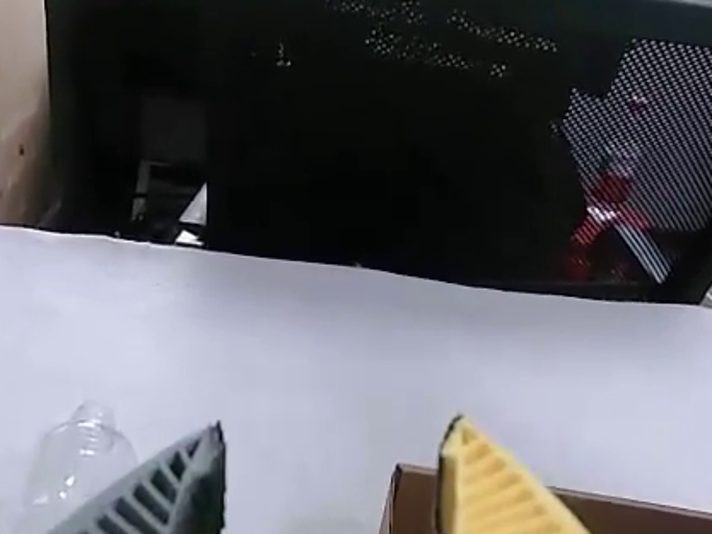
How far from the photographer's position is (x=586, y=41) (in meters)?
0.510

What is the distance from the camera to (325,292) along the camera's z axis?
1.543ft

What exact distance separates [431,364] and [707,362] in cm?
17.3

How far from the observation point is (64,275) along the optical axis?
0.439 m

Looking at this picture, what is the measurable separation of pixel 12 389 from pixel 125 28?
1507 mm

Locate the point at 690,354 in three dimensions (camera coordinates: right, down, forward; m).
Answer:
(0.198, 0.052, 0.481)

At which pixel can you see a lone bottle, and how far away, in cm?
[81,452], 30.1 cm

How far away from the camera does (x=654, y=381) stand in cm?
45.0

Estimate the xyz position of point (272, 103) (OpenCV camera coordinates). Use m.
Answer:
(-0.061, -0.119, 0.561)

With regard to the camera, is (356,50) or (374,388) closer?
(374,388)

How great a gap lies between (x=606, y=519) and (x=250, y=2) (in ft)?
1.245

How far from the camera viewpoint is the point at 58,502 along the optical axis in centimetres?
28.7

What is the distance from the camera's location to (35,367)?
14.42 inches

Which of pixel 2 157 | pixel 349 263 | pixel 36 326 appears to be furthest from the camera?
pixel 2 157

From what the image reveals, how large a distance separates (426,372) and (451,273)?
0.247m

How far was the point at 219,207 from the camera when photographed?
0.652m

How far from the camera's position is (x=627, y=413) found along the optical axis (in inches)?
16.47

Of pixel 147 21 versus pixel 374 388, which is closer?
pixel 374 388
